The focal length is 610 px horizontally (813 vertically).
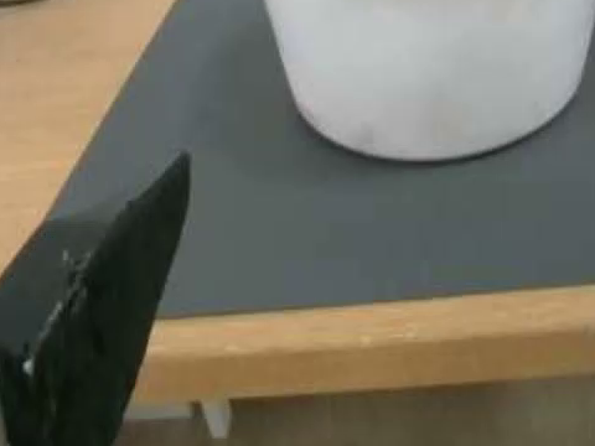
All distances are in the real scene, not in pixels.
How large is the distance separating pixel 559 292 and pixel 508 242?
33 millimetres

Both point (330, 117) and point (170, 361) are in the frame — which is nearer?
point (170, 361)

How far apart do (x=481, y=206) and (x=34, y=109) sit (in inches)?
12.95

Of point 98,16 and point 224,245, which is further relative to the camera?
point 98,16

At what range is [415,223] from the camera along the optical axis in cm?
29.6

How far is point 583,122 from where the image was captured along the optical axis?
1.060ft

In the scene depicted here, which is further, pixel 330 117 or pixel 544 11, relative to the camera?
pixel 330 117

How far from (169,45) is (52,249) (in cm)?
40.8

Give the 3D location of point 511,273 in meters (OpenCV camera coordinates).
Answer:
(0.097, 0.017, 0.263)

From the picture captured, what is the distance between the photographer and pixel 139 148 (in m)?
0.389

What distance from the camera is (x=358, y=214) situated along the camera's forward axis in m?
0.309

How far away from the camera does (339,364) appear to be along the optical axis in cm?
26.8

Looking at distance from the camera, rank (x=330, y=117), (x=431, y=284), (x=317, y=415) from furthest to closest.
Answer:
(x=317, y=415) > (x=330, y=117) > (x=431, y=284)

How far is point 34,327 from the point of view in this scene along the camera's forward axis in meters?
0.084

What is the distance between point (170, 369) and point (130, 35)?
30.6 cm

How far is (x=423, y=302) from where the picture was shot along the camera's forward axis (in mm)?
263

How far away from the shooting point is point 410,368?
10.31 inches

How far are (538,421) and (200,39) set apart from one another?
2.949 feet

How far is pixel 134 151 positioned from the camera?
388mm

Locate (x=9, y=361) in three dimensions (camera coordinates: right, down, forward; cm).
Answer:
(-3.6, 1.3, 8.1)

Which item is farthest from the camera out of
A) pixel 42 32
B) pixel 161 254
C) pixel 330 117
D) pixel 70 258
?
pixel 42 32

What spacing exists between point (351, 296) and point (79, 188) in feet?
0.603

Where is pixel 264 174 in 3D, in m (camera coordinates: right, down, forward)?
(-0.017, -0.021, 0.346)
